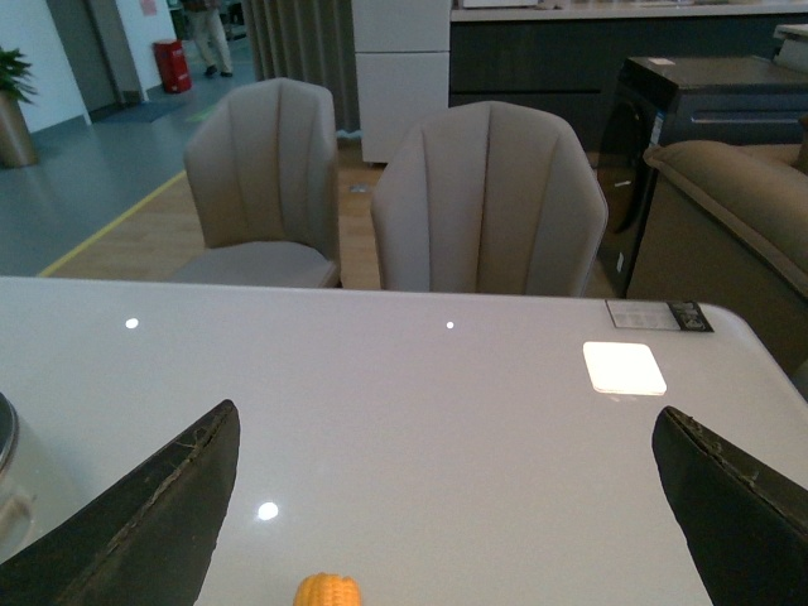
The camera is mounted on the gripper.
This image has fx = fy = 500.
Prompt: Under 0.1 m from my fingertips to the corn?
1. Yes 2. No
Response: 2. No

